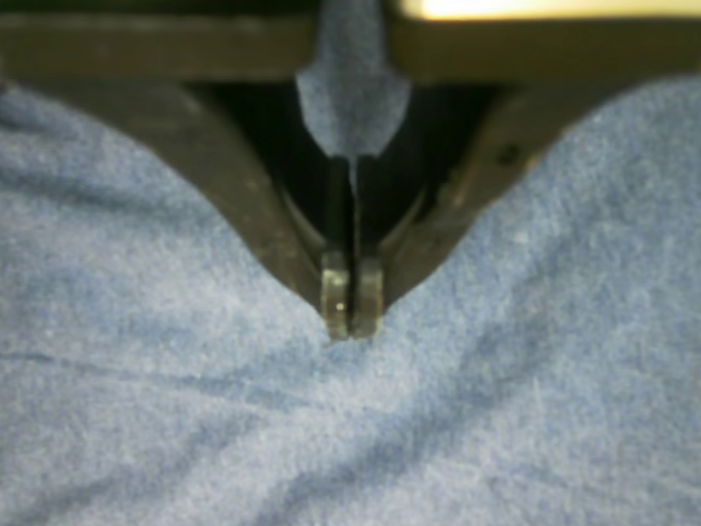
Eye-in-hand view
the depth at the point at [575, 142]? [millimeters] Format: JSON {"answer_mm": 137}
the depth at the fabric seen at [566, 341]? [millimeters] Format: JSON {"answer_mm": 144}
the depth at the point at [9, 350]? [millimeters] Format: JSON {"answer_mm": 180}
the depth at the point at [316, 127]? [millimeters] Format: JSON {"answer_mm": 150}
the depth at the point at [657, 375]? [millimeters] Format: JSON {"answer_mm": 141}
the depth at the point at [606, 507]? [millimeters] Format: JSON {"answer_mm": 148}
